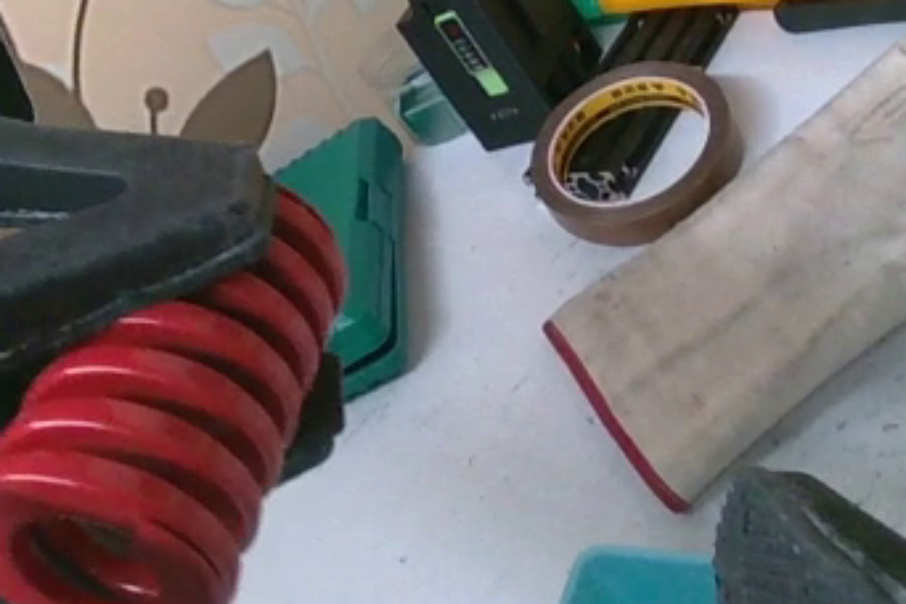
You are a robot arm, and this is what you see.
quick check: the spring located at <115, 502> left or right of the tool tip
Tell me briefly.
Hmm, left.

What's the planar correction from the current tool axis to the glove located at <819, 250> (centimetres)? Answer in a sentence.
In the gripper's frame, pointing the fingers straight at the glove located at <819, 250> calls for a shift of 17.9 centimetres to the right and 12.0 centimetres down.

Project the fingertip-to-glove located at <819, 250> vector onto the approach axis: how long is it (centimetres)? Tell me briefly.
Approximately 25.6 centimetres.

